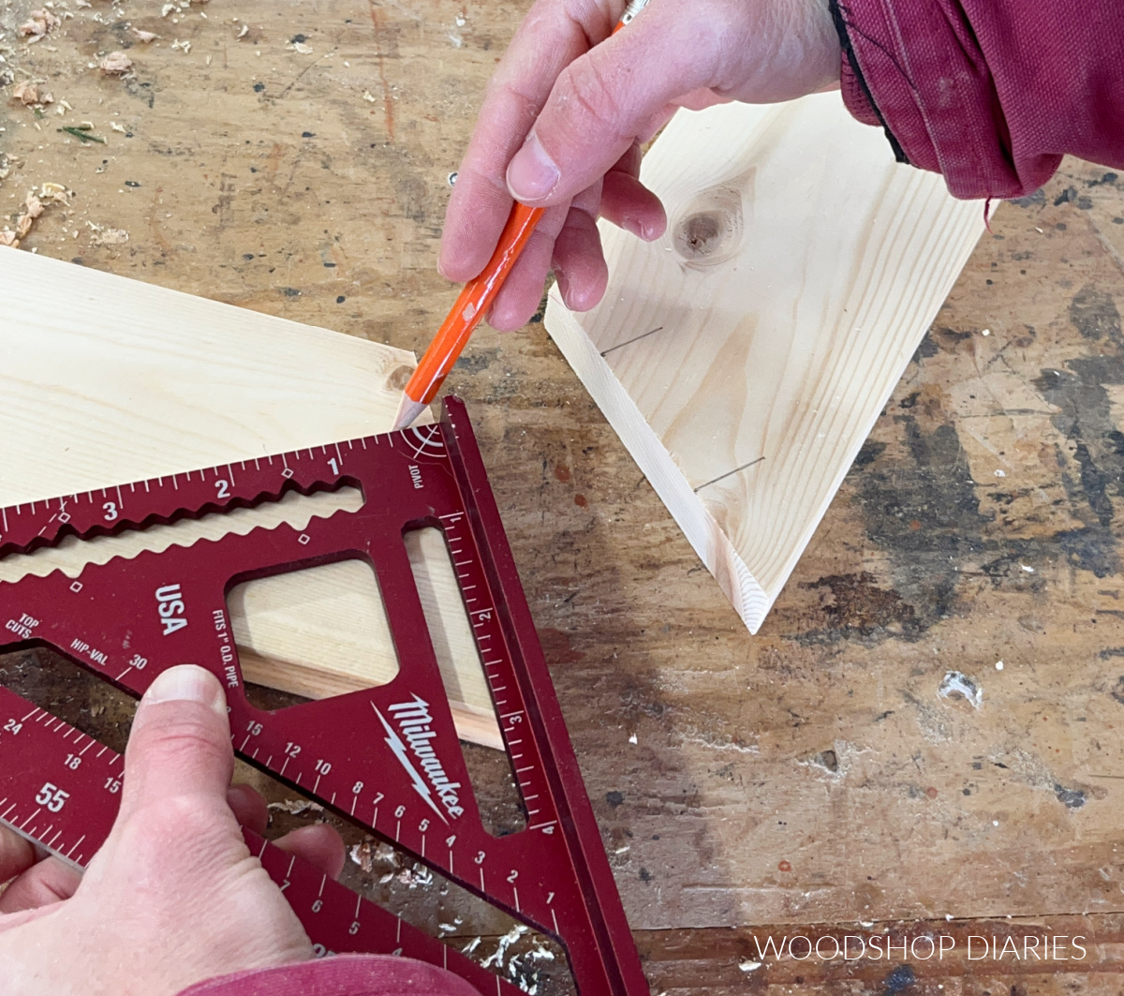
How much is the width of the angled cut board at (x=762, y=322)? Report lengths in cm. Format: JSON
=> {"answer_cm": 8.9}
